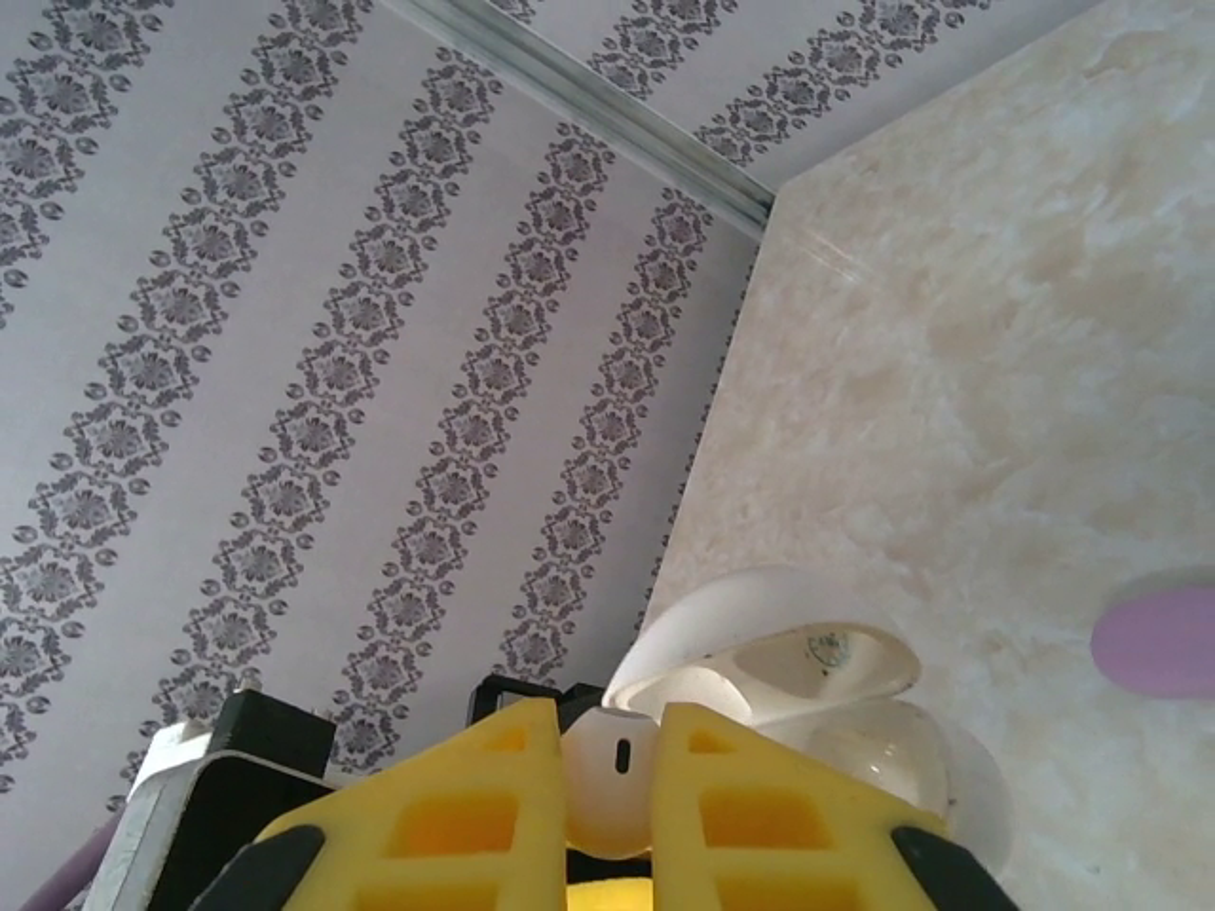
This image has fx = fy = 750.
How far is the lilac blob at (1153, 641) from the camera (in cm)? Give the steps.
Actual size: about 4.2 cm
Edge pixels: (1153, 594), (1153, 695)
Apparent size = 695 - 594 = 101 px
Depth = focal length * actual size / apparent size = 750 * 4.2 / 101 = 31.2 cm
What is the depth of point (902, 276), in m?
0.57
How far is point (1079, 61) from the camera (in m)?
0.50
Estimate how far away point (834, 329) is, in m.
0.63
